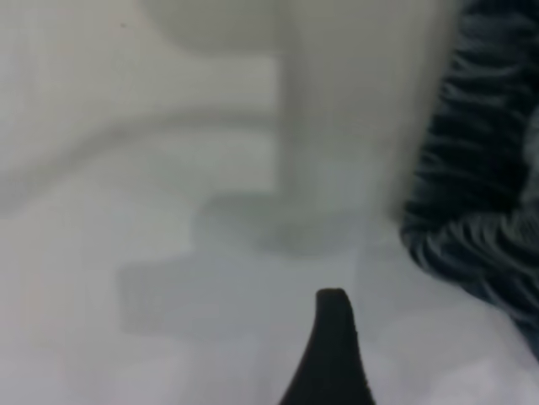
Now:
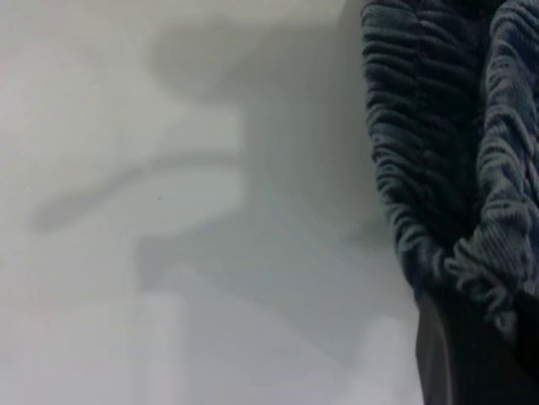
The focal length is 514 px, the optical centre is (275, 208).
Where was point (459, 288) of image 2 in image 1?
on the gripper
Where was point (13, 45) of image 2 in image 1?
out of view
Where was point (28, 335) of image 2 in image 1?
out of view
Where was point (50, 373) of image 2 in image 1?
out of view
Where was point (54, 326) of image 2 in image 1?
out of view
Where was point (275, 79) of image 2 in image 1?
out of view
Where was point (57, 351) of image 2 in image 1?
out of view
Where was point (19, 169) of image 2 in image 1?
out of view
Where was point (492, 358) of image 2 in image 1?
on the gripper
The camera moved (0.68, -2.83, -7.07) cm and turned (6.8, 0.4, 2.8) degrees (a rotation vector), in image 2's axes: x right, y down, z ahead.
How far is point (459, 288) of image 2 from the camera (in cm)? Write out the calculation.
In image 1: it moves with the camera, so can't triangulate
Estimated depth ≈ 13.6 cm
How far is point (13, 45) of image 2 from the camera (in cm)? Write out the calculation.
In image 1: out of view, so can't triangulate
Estimated depth ≈ 19.1 cm
